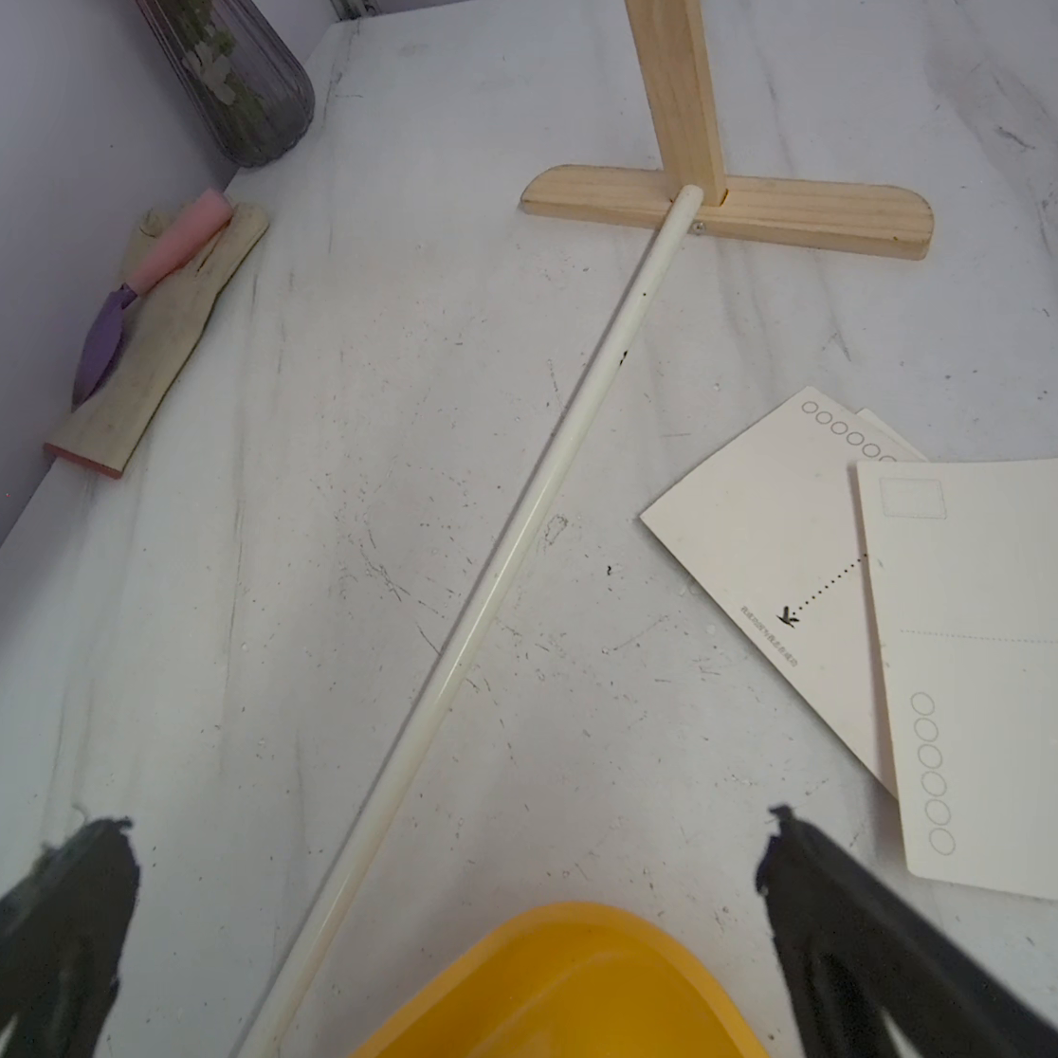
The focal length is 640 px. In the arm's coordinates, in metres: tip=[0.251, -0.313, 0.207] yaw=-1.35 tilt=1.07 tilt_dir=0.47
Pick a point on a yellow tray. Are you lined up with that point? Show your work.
Yellow tray: at (577, 988)
Where the gripper would land if lowered vertically: (659, 887)
Gap right in the picture ≈ -0.032 m
Gap up in the picture ≈ -0.030 m
Picture right, in the arm's axes = (cos(yaw), sin(yaw)) = (cos(-1.35), sin(-1.35)) = (0.219, -0.976)
Picture up, in the arm's axes = (-sin(yaw), cos(yaw)) = (0.976, 0.219)
Move = gap right × picture right + gap up × picture up = -0.032 × (0.219, -0.976) + (-0.030) × (0.976, 0.219) = (-0.036, 0.025) m
New position = tip + move = (0.251, -0.313) + (-0.036, 0.025) = (0.215, -0.288) m
Distance to move = √((-0.036)² + 0.025²) = 0.044 m
Lined up (within 0.02 m)? 0.044 ≥ 0.02, so no
